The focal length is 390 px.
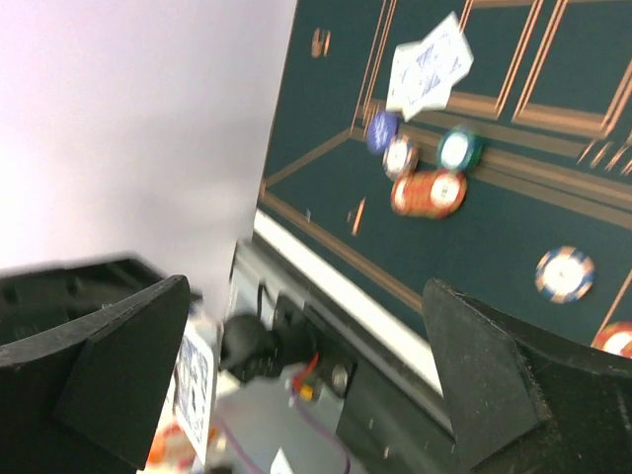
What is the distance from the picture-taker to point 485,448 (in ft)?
0.317

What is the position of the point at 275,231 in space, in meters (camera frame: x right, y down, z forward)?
(-0.068, -0.007, 0.684)

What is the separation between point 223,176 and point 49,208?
277 millimetres

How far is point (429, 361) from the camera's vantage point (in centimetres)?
42.2

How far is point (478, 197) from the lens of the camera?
0.374 meters

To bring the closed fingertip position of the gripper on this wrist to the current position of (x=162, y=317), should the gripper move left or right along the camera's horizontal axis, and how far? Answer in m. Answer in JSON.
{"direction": "left", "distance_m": 0.044}

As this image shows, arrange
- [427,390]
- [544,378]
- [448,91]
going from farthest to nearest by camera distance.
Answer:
[427,390] > [448,91] > [544,378]

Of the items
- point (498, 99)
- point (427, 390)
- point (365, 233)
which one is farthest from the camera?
point (365, 233)

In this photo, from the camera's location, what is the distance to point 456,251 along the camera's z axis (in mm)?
393

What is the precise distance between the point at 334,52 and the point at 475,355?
536mm

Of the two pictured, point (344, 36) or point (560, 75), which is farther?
point (344, 36)

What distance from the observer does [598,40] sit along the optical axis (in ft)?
0.962

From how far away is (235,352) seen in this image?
488 millimetres

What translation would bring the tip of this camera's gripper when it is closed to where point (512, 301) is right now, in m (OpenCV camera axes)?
(0.181, 0.041, 0.198)

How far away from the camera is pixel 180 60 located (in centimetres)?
60.7

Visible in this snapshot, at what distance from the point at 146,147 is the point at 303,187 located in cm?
26.3

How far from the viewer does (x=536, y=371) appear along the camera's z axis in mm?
75

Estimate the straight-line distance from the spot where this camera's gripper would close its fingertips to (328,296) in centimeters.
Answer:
42.3

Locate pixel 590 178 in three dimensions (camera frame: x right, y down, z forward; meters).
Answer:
(0.213, -0.044, 0.297)

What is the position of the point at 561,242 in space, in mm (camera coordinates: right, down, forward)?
(202, 5, 314)

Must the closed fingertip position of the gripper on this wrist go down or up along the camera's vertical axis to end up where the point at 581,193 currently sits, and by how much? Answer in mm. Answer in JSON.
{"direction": "up", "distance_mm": 52}

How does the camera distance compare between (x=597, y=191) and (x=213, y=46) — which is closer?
(x=597, y=191)

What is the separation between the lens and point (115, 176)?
0.615 m

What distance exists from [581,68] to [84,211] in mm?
660

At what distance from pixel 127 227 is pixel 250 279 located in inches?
9.39

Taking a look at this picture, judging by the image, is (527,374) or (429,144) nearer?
(527,374)

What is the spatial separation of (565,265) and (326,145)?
354mm
